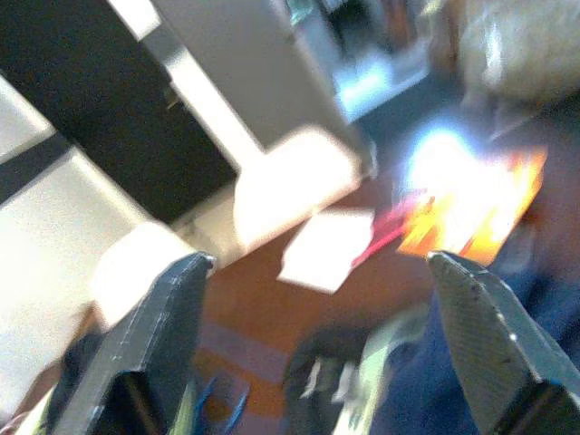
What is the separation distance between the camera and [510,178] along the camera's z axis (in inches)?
18.63

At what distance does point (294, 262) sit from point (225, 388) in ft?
0.772

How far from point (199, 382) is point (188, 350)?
20.07 inches

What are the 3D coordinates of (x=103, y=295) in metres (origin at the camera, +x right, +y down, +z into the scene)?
(-0.463, 0.193, 0.901)

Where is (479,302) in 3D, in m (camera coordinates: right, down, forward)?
(0.042, 0.019, 0.083)

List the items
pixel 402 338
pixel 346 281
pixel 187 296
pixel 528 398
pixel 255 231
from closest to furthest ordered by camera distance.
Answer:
pixel 528 398 < pixel 187 296 < pixel 402 338 < pixel 346 281 < pixel 255 231

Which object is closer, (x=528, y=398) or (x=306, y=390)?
(x=528, y=398)

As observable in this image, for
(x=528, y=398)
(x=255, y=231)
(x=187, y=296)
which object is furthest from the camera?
(x=255, y=231)

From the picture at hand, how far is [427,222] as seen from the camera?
51.4 centimetres

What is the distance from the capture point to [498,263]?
380mm

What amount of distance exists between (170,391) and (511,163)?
1.760ft

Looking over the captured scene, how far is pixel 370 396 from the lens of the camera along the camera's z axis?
354 millimetres

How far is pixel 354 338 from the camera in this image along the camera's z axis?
1.414 feet

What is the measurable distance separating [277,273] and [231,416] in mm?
257

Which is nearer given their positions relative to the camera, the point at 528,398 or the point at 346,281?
the point at 528,398

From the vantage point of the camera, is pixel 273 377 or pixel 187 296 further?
pixel 273 377

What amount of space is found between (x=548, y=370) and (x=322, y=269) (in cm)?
52.0

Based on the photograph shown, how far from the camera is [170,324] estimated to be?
7.8cm

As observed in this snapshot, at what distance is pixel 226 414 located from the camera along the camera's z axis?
0.456 m

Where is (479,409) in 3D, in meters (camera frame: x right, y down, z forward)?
(0.041, 0.042, 0.081)

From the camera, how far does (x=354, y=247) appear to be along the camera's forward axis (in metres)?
0.572

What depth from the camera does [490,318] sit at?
0.257ft

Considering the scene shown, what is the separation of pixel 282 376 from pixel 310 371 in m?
0.043
